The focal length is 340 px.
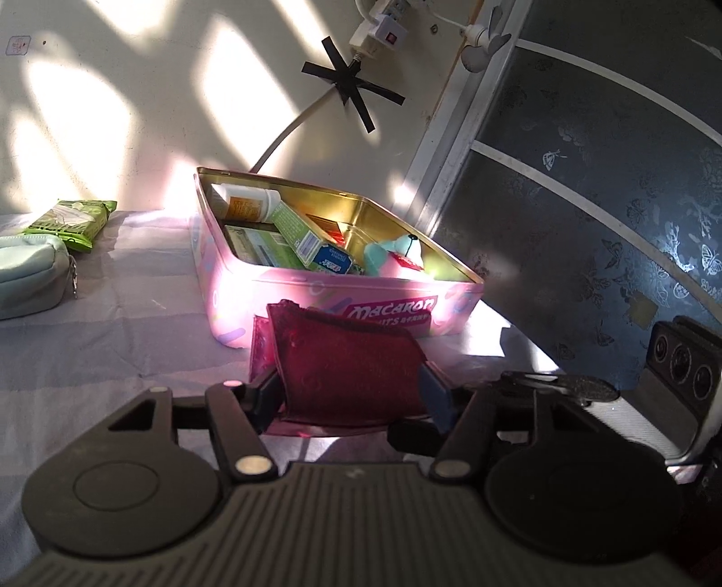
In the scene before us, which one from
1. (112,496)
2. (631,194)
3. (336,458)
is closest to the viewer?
(112,496)

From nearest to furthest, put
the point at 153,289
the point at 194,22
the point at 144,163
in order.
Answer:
the point at 153,289 < the point at 194,22 < the point at 144,163

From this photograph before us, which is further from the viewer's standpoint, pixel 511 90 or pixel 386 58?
pixel 511 90

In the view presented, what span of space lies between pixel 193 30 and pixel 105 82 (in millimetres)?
129

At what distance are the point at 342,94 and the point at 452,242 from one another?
397 millimetres

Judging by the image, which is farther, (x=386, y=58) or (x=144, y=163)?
(x=386, y=58)

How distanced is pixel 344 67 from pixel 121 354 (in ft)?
1.675

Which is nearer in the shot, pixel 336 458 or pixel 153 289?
pixel 336 458

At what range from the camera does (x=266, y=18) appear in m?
0.341

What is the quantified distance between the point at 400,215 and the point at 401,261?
37.5cm

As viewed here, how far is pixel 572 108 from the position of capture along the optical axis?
488 mm

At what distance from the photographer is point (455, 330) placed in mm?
397

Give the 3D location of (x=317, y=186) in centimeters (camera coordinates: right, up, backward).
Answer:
(-6.0, 17.3, -54.3)

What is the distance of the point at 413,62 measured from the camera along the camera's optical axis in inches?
21.17

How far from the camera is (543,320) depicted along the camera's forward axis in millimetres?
589

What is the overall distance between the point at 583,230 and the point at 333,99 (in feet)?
1.662

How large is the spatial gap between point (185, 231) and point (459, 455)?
1.367ft

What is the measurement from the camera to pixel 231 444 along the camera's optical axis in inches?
2.64

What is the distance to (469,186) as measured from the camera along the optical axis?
2.229 ft

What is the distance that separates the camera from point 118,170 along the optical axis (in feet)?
1.143

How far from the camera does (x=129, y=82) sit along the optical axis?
28.9cm

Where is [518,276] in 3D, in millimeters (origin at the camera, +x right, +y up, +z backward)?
(333, 28, -622)

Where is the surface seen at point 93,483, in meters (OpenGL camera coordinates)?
(-0.052, -0.039, -0.044)
